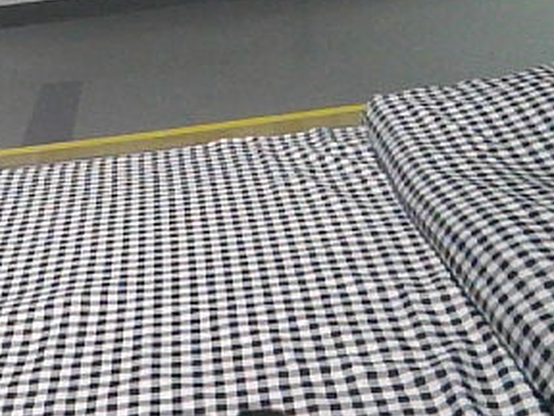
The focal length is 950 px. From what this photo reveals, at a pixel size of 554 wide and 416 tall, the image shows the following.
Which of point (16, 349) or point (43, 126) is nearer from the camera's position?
point (16, 349)

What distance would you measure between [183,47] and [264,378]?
10.269ft

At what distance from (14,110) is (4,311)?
2.434m

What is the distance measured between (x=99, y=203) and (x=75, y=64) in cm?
262.2

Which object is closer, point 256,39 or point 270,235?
point 270,235

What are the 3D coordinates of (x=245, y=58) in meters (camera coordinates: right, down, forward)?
(-0.123, -0.569, 3.671)

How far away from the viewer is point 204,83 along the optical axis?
3.439 meters

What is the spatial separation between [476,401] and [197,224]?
1.648 ft

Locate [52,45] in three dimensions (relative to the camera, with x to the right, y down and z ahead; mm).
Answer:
(-979, -708, 4153)

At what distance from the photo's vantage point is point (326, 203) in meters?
1.247

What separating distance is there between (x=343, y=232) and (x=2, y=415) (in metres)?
0.471

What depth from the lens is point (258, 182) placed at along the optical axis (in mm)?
1331

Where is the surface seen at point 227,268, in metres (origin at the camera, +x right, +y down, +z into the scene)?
(-0.057, 0.071, 1.108)

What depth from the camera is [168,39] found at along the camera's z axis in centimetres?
401.8

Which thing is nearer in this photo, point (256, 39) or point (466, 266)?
point (466, 266)

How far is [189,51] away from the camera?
12.568 feet

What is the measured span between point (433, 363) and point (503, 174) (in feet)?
1.090

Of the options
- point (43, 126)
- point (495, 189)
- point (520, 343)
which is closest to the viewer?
point (520, 343)

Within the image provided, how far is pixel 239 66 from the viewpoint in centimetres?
357.2

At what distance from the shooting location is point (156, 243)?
1186 millimetres

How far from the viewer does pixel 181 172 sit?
4.592 ft

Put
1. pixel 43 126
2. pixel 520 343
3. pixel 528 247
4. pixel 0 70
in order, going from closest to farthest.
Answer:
pixel 520 343, pixel 528 247, pixel 43 126, pixel 0 70

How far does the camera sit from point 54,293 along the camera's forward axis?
1092mm
